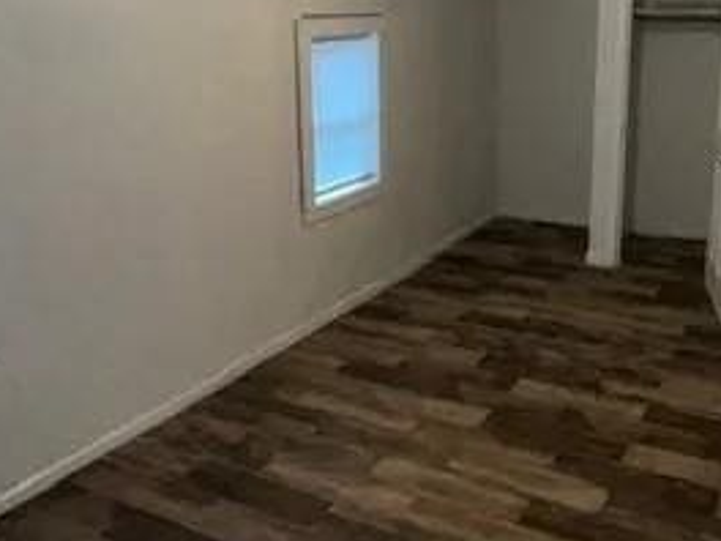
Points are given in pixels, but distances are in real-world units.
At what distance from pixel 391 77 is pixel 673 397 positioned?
89.5 inches

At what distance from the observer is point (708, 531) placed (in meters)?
2.28

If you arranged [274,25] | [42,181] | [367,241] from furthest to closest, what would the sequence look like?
[367,241], [274,25], [42,181]

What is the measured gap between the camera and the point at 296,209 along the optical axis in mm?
3643

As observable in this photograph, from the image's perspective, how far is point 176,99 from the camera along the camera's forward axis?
2.97 metres

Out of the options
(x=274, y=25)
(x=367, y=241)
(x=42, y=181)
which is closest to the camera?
(x=42, y=181)

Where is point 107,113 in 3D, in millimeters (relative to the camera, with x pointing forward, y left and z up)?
(2747, 853, 572)

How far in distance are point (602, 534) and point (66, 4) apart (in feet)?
7.89

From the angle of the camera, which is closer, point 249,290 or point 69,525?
point 69,525

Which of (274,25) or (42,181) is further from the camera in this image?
(274,25)

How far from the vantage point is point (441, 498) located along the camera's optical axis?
2.59m

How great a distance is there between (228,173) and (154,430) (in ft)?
3.37

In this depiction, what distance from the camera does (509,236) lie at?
513cm

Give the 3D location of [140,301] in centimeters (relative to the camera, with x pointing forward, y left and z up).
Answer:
(304, 78, -9)

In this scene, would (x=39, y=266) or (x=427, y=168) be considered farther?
(x=427, y=168)

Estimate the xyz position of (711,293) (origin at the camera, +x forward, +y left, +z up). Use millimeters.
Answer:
(3815, -1926, -133)

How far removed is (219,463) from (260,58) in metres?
1.63

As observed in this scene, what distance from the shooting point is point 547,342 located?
11.7 feet

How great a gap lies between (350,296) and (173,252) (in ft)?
4.07

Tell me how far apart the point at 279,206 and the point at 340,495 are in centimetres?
140

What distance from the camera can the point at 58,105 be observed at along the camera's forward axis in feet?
8.52

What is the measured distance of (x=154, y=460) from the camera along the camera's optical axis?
9.74ft

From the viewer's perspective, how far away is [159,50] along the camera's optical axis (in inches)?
112
